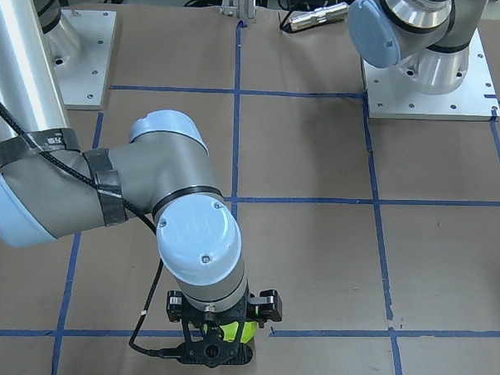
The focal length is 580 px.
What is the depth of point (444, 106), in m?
1.086
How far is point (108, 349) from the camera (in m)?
0.833
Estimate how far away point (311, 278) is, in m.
0.904
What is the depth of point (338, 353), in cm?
84.5
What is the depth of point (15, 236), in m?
0.562
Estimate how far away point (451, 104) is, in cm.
108.9
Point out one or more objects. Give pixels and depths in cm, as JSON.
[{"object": "silver flashlight", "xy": [317, 16], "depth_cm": 118.2}]
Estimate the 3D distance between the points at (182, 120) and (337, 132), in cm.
49.6
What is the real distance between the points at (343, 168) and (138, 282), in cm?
40.2
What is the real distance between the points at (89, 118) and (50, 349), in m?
0.436
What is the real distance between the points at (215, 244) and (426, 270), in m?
0.496
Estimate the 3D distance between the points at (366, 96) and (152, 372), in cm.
63.9
